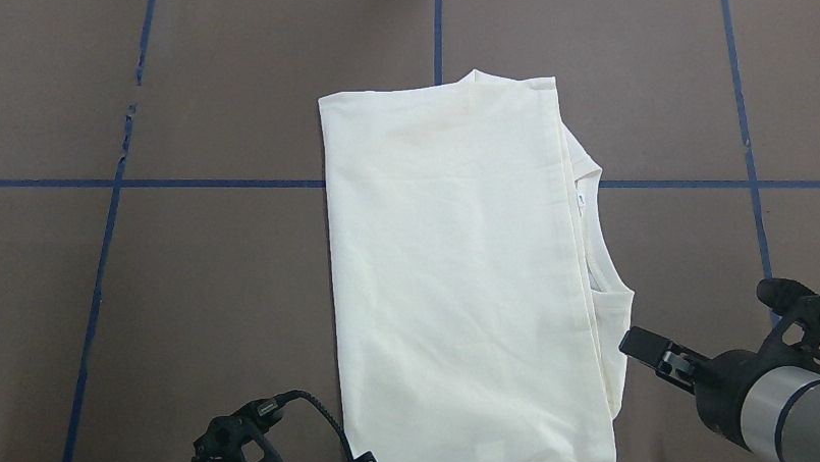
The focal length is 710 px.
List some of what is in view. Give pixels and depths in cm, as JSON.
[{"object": "cream long-sleeve cat shirt", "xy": [482, 325], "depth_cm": 82.3}]
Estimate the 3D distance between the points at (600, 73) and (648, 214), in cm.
21.6
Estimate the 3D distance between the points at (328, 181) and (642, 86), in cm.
43.4
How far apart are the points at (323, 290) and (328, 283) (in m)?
0.013
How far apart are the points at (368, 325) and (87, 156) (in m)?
0.431
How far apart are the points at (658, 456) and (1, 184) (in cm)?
86.0
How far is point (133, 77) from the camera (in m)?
0.945
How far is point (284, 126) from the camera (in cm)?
93.1
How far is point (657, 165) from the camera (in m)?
0.908
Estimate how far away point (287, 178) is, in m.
0.897
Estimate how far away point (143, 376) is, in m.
0.807
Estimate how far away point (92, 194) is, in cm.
89.1
